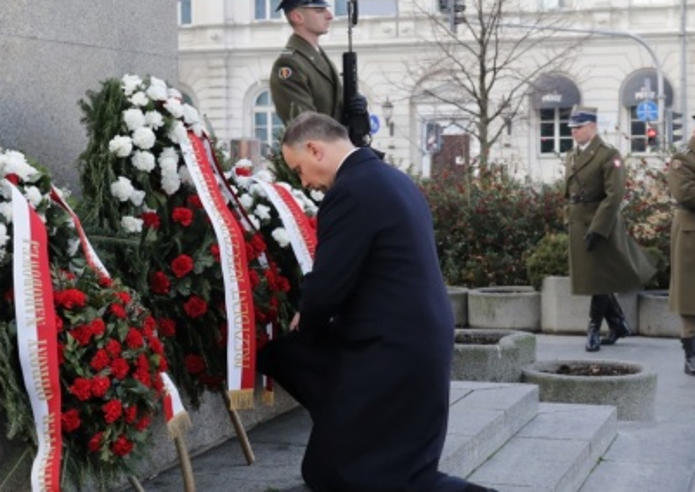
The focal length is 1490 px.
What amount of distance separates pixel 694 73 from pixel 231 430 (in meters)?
41.8

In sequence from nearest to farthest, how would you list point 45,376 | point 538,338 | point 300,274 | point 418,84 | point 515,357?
point 45,376 → point 300,274 → point 515,357 → point 538,338 → point 418,84

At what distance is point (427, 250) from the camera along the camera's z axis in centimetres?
577

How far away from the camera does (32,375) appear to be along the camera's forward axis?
4.66 m

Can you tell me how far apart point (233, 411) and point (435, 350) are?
104 cm

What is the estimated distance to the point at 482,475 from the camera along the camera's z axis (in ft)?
23.6

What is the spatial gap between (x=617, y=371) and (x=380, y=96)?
39.2 m

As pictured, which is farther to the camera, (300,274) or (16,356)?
(300,274)

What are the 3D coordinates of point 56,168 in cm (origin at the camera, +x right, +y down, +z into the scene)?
(-134, -35, 679)

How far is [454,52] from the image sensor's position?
4630 centimetres

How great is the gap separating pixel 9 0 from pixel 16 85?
1.22 feet

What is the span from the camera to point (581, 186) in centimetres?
1400

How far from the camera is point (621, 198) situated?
13649 millimetres

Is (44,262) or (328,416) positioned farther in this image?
(328,416)

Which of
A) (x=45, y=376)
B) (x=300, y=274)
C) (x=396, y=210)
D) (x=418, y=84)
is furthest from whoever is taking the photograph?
(x=418, y=84)

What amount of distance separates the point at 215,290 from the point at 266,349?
323mm

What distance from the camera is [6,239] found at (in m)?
4.90

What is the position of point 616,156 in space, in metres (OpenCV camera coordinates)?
(2.44, -0.82, 13.84)

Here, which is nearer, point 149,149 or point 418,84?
point 149,149

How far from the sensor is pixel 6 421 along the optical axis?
498 centimetres

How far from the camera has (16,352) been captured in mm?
4774

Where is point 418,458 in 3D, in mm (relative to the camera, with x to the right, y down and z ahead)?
(266, 799, 5676)

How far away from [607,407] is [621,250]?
15.2 feet
